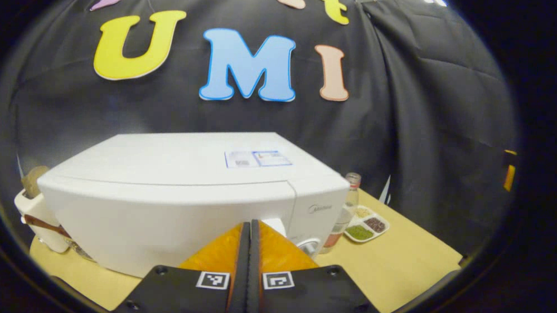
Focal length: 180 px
**Is it pixel [324, 168] or the white microwave oven at [184, 204] that's farther from the camera? Answer in JSON.**
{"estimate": "pixel [324, 168]"}

**Is it pixel [133, 250] or pixel [218, 272] that's farther from the camera? Answer in JSON.**
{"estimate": "pixel [133, 250]"}

**Is it pixel [187, 28] or pixel [119, 77] that's farther from the camera? Answer in JSON.**
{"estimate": "pixel [187, 28]"}

